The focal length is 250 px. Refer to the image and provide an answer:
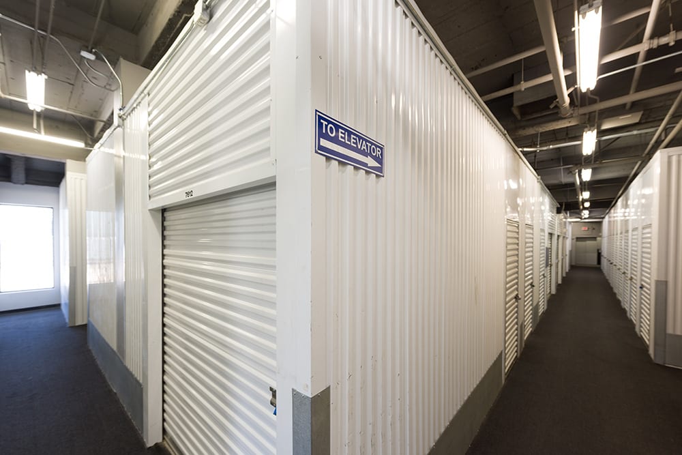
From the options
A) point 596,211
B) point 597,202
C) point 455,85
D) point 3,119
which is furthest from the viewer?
point 596,211

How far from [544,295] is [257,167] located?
8184 mm

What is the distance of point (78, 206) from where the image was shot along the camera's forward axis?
568 centimetres

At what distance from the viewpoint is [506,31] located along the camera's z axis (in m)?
3.25

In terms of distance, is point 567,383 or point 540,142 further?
point 540,142

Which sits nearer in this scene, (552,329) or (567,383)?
(567,383)

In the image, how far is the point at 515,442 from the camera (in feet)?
8.02

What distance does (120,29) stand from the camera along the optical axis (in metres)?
3.34

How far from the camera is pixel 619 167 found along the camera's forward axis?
797cm

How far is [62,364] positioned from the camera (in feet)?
13.4

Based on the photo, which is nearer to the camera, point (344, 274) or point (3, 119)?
point (344, 274)

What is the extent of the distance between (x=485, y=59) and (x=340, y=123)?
12.6ft

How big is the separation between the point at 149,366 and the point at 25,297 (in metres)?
8.57

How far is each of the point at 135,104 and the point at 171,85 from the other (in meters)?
1.08

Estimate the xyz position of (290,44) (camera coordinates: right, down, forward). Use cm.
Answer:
(-21, -76, 106)

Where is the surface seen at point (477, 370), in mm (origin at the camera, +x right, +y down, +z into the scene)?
(1389, 1462, 2584)

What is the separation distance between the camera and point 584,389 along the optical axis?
333 cm

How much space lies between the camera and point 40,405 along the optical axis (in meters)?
3.07

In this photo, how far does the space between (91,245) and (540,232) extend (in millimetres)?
8997

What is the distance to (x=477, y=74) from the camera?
3.69 metres

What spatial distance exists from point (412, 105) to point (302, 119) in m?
0.96

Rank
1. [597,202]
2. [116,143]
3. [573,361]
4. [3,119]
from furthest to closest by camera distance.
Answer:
1. [597,202]
2. [3,119]
3. [573,361]
4. [116,143]

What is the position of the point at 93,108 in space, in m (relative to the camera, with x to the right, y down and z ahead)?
(-4.92, -2.35, 5.02)
